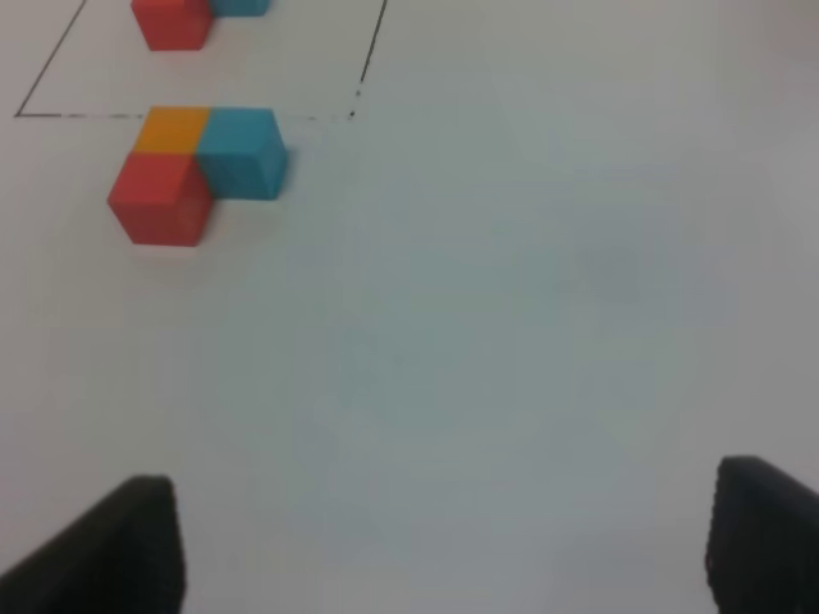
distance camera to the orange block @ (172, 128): 47.7 cm
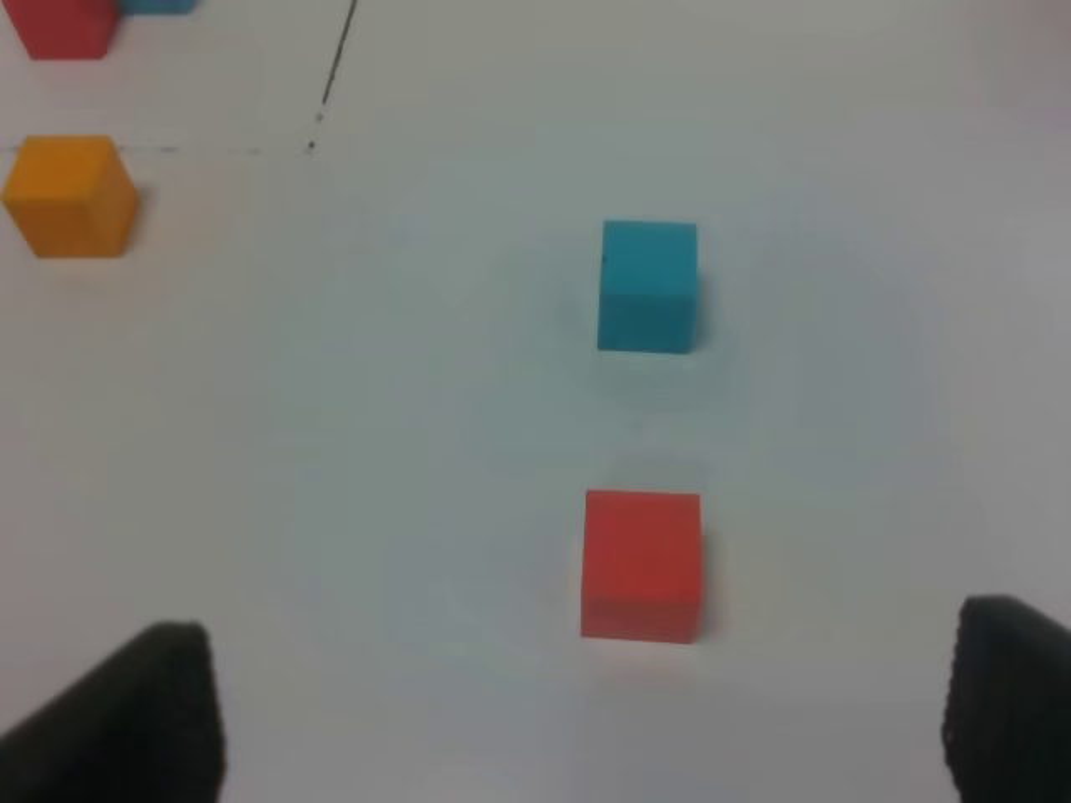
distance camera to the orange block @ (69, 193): 44.6 cm
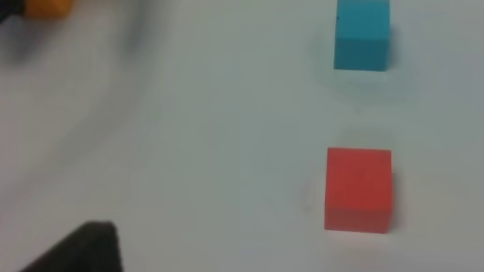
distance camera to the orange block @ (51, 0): 45.6 cm
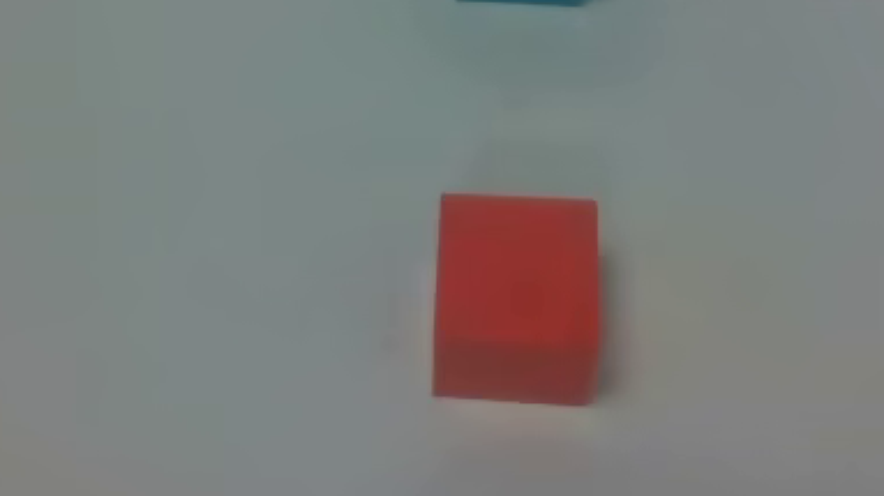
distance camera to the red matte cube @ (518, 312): 34.3 cm
